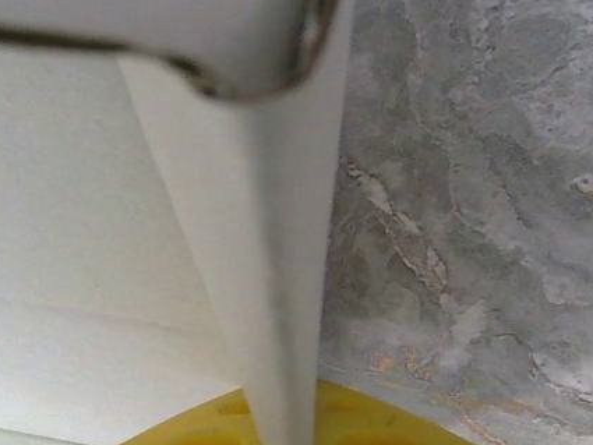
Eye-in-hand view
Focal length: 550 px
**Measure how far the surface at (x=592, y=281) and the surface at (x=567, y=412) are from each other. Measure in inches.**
about 1.1 in

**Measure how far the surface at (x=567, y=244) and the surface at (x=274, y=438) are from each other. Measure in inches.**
about 2.5 in

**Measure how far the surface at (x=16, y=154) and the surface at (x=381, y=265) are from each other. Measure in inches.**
about 2.9 in

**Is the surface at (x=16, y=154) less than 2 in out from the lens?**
no

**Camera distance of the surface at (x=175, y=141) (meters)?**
about 0.089 m

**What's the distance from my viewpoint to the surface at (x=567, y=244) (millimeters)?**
about 98 mm

